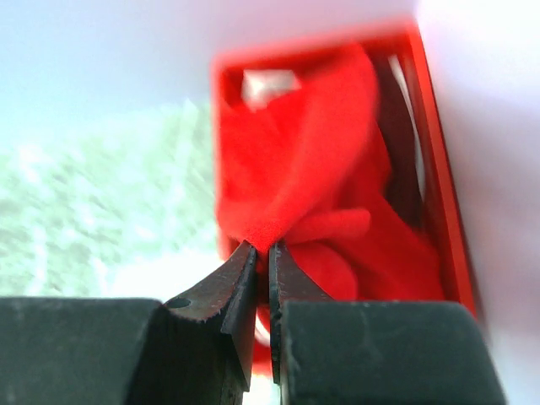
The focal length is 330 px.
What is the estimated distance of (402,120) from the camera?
43.5cm

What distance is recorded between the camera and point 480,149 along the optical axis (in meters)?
0.307

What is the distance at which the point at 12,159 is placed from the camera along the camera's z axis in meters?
0.637

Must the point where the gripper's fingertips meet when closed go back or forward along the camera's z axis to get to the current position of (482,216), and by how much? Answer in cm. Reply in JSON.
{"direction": "forward", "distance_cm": 18.2}

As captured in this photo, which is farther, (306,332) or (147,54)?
(147,54)

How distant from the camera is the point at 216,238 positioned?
0.520 meters

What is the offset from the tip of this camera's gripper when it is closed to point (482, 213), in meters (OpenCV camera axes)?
(0.212, -0.006, 0.181)

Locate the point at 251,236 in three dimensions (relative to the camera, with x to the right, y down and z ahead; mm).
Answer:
(-10, 14, 134)

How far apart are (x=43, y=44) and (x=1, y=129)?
0.287 metres

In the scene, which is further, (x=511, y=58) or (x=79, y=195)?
(x=79, y=195)

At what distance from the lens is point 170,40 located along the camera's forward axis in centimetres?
43.0

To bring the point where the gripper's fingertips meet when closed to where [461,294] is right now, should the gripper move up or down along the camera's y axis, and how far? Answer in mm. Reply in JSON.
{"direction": "down", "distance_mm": 86}

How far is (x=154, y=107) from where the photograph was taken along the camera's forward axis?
1.934ft

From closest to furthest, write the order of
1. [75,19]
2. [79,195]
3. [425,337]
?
[425,337], [75,19], [79,195]

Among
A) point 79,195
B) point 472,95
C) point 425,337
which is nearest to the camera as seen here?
point 425,337

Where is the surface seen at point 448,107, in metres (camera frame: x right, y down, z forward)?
(0.191, -0.104, 0.366)

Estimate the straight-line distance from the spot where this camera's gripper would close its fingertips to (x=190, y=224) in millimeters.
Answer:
407

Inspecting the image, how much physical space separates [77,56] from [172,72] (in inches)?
4.94

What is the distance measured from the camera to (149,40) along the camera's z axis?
0.428m

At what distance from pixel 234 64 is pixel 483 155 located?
0.346m

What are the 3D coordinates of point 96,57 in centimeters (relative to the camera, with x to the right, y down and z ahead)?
(-24.6, -19.5, 44.8)

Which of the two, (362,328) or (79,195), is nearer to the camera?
(362,328)

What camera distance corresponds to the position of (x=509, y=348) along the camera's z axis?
1.054 ft

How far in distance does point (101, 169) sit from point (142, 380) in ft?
2.093

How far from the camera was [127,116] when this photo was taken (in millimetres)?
600

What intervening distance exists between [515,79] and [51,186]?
0.696 m

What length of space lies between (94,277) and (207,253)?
204 millimetres
